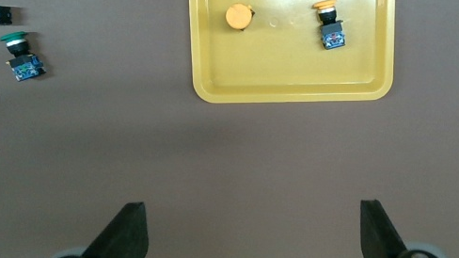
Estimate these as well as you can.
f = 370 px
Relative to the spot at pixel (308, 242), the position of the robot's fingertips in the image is higher.
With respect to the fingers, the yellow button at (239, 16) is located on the left.
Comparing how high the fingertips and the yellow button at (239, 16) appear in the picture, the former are lower.
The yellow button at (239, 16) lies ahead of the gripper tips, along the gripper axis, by 15.6 in.
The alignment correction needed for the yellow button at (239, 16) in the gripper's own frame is 1.7 in to the left and 4.0 in up.
